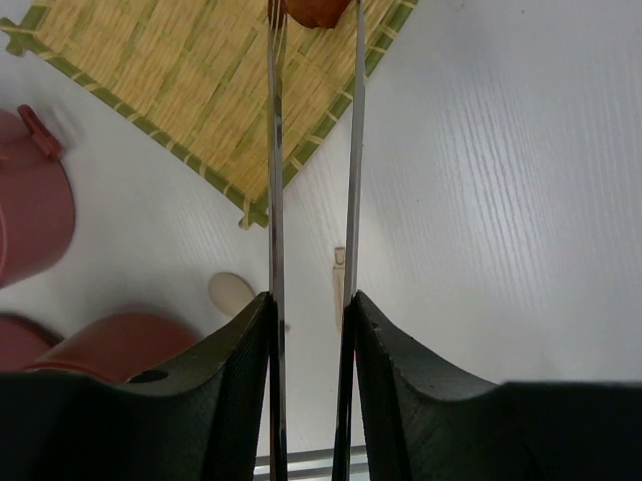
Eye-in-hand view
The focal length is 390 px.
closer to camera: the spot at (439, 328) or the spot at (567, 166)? The spot at (567, 166).
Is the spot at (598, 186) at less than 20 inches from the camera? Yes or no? Yes.
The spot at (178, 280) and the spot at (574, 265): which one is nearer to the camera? The spot at (574, 265).
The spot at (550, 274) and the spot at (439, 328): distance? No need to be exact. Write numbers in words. Three inches.
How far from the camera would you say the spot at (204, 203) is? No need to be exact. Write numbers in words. Twelve inches.
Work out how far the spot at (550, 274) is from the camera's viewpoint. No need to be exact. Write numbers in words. Eleven inches.
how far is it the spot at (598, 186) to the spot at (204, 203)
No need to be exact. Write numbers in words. Eleven inches.
